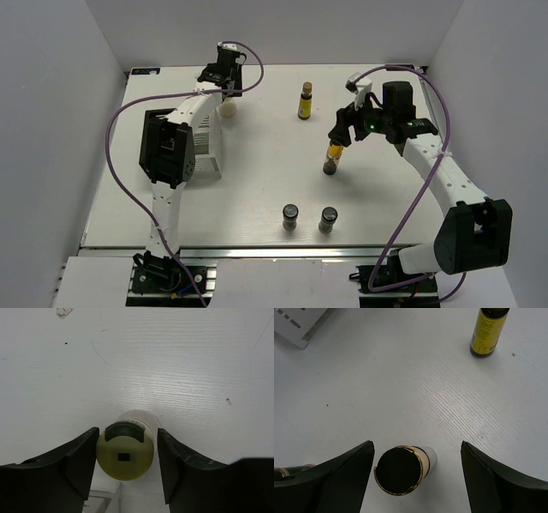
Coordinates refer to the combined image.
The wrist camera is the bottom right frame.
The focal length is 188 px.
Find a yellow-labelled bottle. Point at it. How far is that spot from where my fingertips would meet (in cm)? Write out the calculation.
Where the fingertips would meet: at (416, 445), depth ≈ 14.9 cm
Yellow-labelled bottle: at (489, 332), depth ≈ 26.4 cm
Ahead = object depth - fingertip depth = 26.4 - 14.9 = 11.5 cm
Right of the fingertips ≈ 9.8 cm
Down from the fingertips ≈ -14.9 cm
Straight-line distance = √(ahead² + right² + down²) = √(11.5² + 9.8² + (-14.9)²) = 21.2 cm
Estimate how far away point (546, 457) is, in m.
0.301
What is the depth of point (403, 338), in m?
0.362
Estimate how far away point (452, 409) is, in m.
0.332
